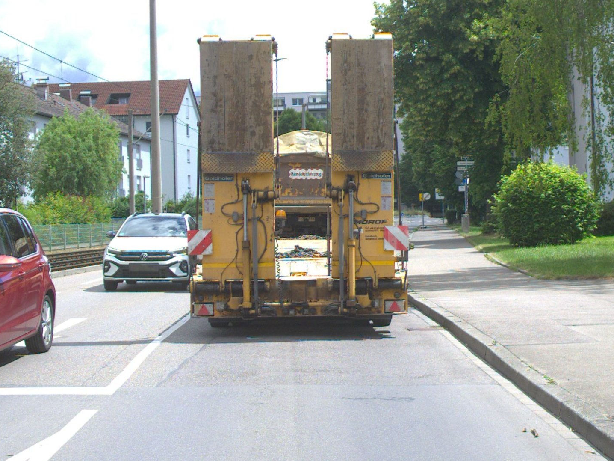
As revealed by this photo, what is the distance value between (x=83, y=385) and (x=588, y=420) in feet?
16.5

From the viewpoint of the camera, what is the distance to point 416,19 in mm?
64175

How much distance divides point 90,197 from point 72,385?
213ft

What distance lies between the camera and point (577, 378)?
12.8 metres

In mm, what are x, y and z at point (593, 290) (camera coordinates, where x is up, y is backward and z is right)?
(-1045, -25481, 4989)

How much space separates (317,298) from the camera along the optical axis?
1668cm

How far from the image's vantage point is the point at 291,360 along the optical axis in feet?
50.5

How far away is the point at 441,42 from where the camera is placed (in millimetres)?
66468

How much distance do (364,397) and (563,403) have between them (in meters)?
1.83

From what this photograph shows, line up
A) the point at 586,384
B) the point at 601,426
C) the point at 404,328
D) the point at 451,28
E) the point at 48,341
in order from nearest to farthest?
the point at 601,426 < the point at 586,384 < the point at 48,341 < the point at 404,328 < the point at 451,28

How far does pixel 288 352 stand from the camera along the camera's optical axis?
52.6 feet

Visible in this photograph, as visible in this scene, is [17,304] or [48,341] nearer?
[17,304]

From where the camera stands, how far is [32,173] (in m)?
63.1

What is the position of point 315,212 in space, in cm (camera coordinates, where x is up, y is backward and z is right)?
(33, -2737, 16)

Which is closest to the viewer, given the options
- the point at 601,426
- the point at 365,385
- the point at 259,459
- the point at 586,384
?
the point at 259,459

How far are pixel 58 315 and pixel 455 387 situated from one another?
4624mm

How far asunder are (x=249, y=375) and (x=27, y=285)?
2.39m

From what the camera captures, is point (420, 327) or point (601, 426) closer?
point (601, 426)

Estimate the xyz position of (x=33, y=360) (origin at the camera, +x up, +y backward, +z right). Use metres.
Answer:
(-1.37, -15.64, -2.91)

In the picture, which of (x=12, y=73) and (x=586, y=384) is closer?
(x=586, y=384)

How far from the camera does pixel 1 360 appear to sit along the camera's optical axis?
13.6m

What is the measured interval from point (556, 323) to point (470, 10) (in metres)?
49.2

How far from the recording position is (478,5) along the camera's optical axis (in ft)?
206
